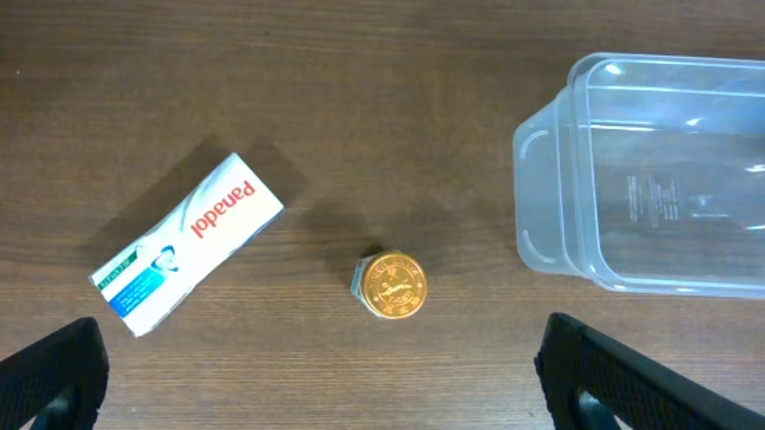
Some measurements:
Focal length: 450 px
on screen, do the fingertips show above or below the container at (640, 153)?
Below.
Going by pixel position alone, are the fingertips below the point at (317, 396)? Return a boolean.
False.
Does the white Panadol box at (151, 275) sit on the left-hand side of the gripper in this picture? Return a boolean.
True
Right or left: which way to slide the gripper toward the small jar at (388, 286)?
Right.
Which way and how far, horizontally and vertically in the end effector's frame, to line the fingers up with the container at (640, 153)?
Right by 25 cm, down by 6 cm.
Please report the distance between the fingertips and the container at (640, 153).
Roughly 36 cm.
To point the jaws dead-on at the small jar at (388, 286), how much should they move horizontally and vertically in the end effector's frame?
Right by 4 cm, down by 10 cm.
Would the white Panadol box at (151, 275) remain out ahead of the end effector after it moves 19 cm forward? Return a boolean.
False
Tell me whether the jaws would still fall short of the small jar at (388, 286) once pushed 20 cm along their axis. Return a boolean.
False
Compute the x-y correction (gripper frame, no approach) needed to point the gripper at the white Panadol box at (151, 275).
Left by 11 cm, down by 10 cm.
